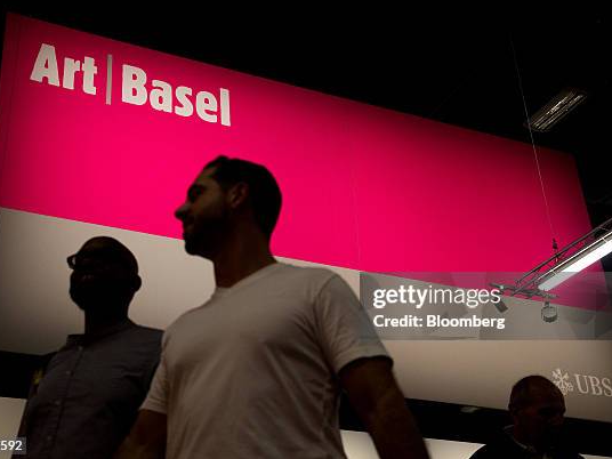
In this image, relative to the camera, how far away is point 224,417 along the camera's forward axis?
1212 mm

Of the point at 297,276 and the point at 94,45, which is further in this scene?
the point at 94,45

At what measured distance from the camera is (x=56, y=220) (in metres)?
3.30

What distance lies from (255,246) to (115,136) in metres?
2.45

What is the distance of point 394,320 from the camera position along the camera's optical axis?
13.3 ft

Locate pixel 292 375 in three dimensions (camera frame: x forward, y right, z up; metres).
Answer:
(1.24, -0.02, -0.26)

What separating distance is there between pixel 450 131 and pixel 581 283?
140cm

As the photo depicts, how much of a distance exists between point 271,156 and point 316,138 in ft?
1.42

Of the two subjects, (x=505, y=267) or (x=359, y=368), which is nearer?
(x=359, y=368)

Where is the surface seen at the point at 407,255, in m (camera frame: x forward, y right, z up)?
(4.29, 0.61, -0.16)

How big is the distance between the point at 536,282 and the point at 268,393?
3.85 meters

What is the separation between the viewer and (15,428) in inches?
112

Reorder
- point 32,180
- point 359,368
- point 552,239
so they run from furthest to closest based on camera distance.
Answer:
point 552,239, point 32,180, point 359,368

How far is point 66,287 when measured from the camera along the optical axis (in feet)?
10.4

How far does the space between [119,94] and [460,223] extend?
227 centimetres

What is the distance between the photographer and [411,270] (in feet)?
14.0

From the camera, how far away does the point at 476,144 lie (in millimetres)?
5180

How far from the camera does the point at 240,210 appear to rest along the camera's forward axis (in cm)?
157

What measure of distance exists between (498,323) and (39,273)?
2.78m

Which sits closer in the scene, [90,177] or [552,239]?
[90,177]

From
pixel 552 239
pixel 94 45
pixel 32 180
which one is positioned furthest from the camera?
pixel 552 239

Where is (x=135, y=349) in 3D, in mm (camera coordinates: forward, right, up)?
(1833, -442, -312)

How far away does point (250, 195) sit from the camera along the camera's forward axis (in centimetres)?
160
